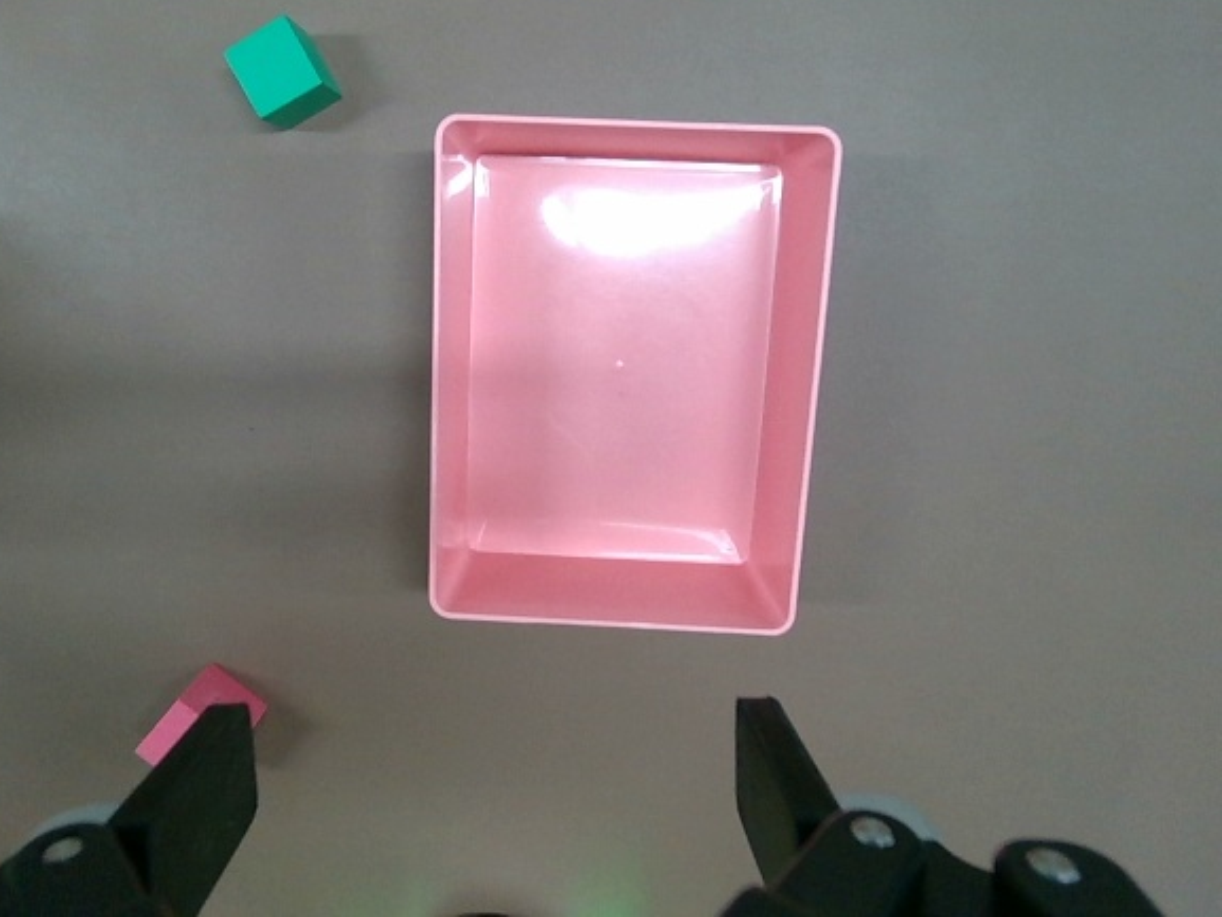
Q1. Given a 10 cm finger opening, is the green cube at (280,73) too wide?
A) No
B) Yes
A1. A

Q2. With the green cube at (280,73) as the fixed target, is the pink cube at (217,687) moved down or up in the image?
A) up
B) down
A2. A

